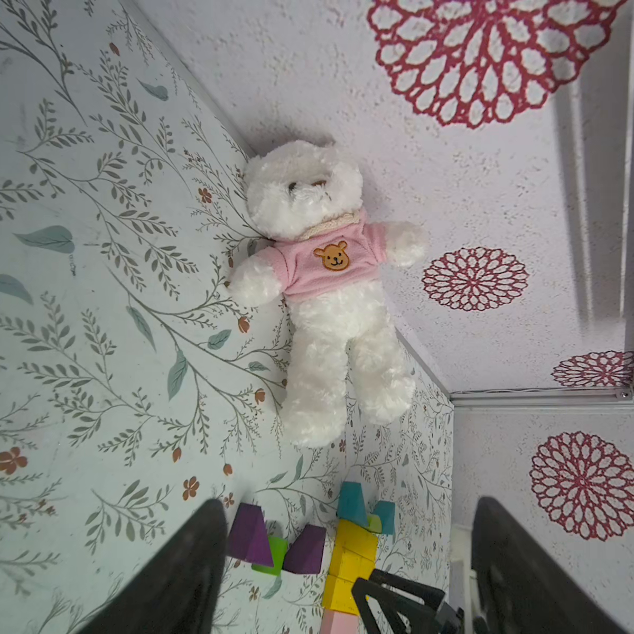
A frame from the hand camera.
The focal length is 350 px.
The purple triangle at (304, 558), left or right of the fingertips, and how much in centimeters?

5.4cm left

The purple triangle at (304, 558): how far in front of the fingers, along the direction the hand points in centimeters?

approximately 16.0cm

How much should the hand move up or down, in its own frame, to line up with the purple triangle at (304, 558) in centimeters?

29.1cm down

